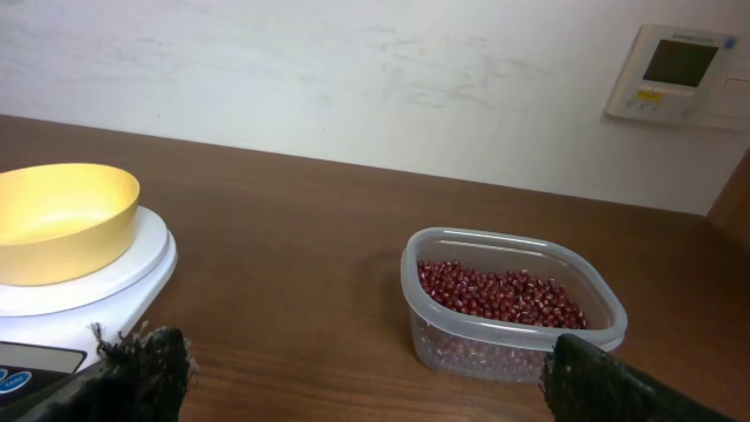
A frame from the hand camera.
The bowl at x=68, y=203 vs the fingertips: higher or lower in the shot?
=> The bowl at x=68, y=203 is higher in the shot.
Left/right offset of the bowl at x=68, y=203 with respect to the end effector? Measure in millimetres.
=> To line the gripper up with the bowl at x=68, y=203, it needs to move 265 mm left.
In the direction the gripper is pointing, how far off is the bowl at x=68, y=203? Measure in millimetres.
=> For the fingertips to be even with the bowl at x=68, y=203, the arm must advance 227 mm.
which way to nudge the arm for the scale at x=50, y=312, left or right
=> In the photo, the scale at x=50, y=312 is found to the left of the gripper.
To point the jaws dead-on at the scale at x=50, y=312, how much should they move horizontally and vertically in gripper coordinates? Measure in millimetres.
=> The sideways and vertical offset from the gripper's axis to the scale at x=50, y=312 is 221 mm left and 100 mm down.
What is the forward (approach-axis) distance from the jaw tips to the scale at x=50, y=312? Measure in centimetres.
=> Depth-wise, along the approach, the scale at x=50, y=312 lies in front of the fingers by 13.3 cm.
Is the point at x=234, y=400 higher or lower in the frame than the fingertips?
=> In the frame, the point at x=234, y=400 appears lower than the fingertips.
